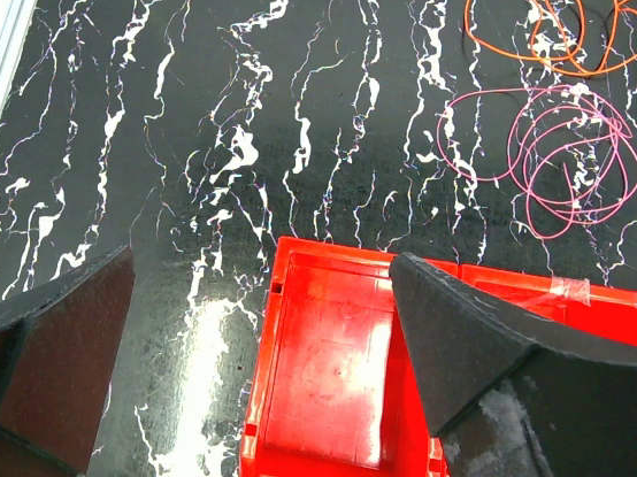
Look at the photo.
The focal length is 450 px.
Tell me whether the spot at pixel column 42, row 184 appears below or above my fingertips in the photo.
above
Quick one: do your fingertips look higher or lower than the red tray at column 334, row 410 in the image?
higher
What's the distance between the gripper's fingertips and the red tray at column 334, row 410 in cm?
roughly 24.7 centimetres
